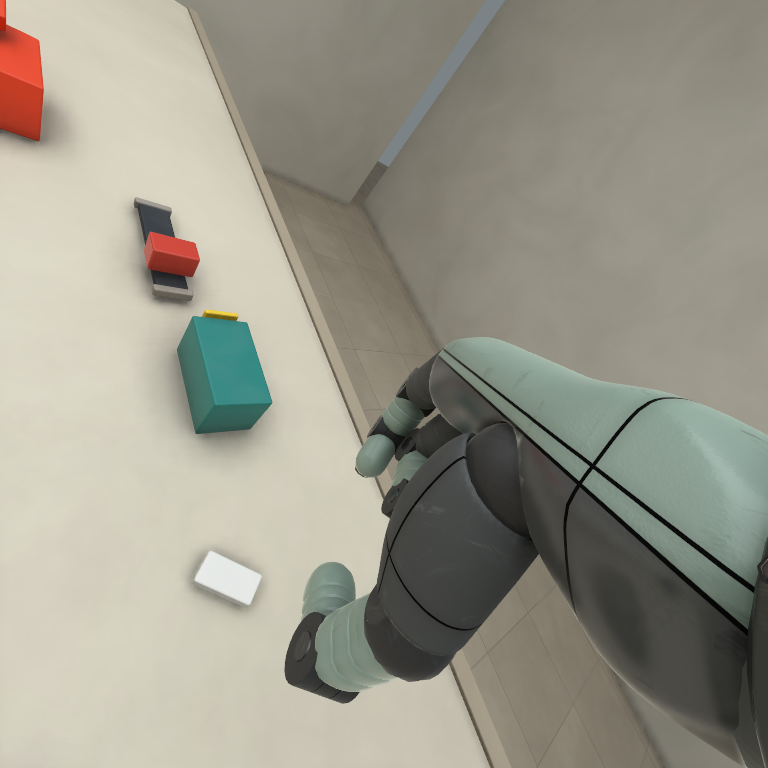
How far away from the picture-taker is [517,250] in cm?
196.5

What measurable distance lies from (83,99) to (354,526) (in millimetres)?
601

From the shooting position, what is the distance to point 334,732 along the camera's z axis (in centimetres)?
26.8

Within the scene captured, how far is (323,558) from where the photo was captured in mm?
334

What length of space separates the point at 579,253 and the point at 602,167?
37.1 centimetres

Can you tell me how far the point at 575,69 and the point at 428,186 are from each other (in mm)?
887

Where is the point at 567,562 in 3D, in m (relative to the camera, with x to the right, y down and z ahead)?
(0.033, 0.033, 0.070)

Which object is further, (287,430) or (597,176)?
(597,176)

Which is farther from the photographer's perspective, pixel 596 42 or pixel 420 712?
pixel 596 42

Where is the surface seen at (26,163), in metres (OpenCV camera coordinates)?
(-0.344, -0.212, 0.368)

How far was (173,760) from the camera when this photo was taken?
0.214 m

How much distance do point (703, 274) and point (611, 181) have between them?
56.1cm

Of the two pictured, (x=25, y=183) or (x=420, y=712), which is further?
(x=25, y=183)

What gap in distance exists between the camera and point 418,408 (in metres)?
0.205

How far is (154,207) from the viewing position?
1.384 ft

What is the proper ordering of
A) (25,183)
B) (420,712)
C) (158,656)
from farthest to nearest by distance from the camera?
(25,183) > (420,712) > (158,656)

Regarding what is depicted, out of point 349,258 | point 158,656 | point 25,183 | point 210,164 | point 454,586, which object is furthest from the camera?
point 349,258

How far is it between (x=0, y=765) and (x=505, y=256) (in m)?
2.180

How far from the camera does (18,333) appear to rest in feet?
0.929

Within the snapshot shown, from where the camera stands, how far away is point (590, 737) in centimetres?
138.0

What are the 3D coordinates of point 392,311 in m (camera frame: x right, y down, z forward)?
(0.049, -0.420, 2.214)

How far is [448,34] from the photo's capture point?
1.957 m

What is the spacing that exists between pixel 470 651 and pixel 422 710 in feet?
3.818
